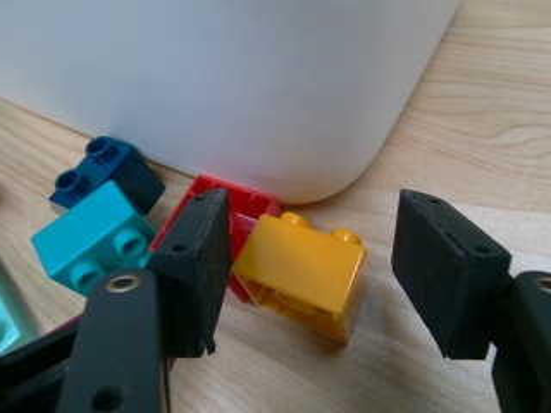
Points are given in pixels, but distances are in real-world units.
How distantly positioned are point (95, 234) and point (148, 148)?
41mm

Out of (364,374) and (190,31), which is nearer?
(190,31)

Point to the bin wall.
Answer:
(202, 88)

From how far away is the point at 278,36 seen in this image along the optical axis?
0.242ft

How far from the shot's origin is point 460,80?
0.531ft

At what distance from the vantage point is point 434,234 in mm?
81

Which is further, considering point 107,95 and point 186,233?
point 107,95

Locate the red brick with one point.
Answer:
(231, 207)

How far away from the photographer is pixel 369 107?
10.4cm

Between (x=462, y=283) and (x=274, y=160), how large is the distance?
59 millimetres

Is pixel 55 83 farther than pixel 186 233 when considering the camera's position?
Yes

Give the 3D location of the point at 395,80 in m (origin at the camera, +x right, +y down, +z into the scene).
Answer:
(0.036, -0.038, 0.111)

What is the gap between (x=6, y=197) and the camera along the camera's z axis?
0.594 ft

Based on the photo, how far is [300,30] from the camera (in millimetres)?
73

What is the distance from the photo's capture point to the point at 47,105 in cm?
16.7

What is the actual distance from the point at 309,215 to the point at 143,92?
0.232ft

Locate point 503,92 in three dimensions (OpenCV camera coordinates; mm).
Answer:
(95, -48, 153)

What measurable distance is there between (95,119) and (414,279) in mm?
129

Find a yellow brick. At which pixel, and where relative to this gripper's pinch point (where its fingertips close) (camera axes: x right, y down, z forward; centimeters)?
[302, 274], offset (-0.4, 0.9, -1.7)

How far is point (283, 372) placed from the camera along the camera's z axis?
0.372 ft
